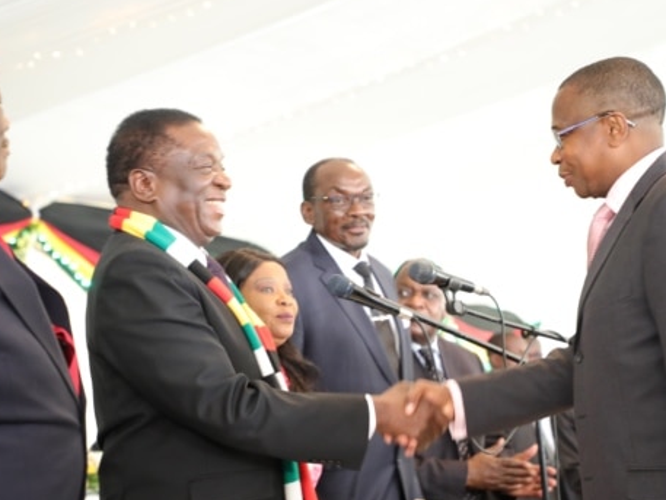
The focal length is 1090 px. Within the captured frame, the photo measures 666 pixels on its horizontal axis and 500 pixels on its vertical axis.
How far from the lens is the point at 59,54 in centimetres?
567

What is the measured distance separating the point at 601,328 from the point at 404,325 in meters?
2.22

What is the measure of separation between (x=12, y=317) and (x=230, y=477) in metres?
0.91

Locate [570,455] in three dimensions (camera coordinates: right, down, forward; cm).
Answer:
(153, 132, 700)

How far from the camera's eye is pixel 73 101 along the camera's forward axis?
20.0 feet

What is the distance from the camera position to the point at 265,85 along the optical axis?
6688 millimetres

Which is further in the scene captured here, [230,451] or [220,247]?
[220,247]

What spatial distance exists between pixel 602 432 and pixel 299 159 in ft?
16.0

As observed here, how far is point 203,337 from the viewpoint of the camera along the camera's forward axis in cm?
321

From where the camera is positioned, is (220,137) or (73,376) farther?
(220,137)

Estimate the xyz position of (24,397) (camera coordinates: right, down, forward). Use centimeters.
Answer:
(-71, 34, 252)

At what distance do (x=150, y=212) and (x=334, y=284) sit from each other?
70 cm

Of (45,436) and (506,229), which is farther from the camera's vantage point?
(506,229)

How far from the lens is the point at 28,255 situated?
6.94m

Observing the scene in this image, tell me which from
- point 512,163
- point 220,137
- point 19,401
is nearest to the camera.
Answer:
point 19,401

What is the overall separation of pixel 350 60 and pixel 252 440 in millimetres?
3937

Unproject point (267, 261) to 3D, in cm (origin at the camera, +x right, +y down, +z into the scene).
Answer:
(-30, 5, 497)

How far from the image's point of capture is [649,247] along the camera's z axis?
10.0 ft

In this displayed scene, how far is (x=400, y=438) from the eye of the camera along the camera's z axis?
11.4 feet

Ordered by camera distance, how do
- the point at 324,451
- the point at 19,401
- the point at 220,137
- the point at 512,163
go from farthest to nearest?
the point at 512,163
the point at 220,137
the point at 324,451
the point at 19,401

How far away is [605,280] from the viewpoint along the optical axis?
3177 millimetres

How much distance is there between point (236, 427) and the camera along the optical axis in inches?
122

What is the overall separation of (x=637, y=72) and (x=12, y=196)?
14.5ft
